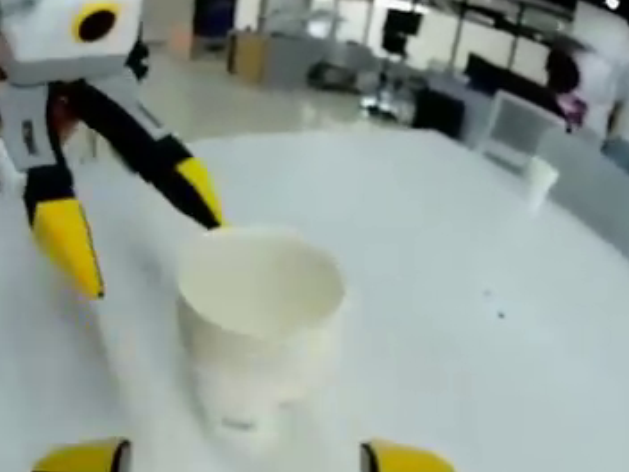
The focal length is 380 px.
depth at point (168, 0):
442.2 centimeters
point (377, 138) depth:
82.7 centimeters
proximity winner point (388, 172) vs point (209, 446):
point (209, 446)
